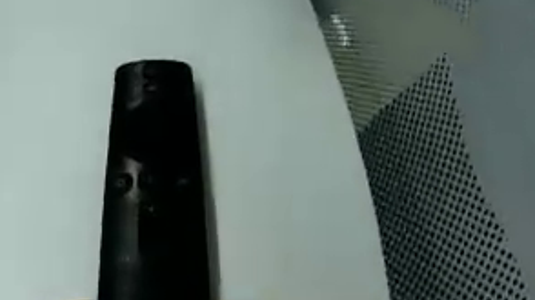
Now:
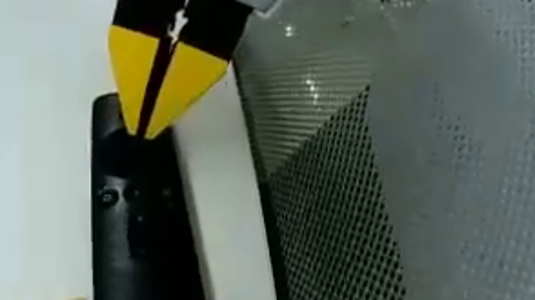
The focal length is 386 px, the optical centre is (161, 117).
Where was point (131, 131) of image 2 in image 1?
moved
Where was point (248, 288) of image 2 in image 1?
[358, 250]
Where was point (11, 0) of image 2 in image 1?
out of view
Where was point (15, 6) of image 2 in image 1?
out of view
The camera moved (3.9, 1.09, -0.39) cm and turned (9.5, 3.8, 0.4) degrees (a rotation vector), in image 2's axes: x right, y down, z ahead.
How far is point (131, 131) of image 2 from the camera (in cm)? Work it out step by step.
Match in image 1: it moved, so can't triangulate
Estimated depth ≈ 16.0 cm
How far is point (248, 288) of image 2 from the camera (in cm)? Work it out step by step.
Match in image 1: (358, 250)
Lens distortion: too large to triangulate
Estimated depth ≈ 13.5 cm
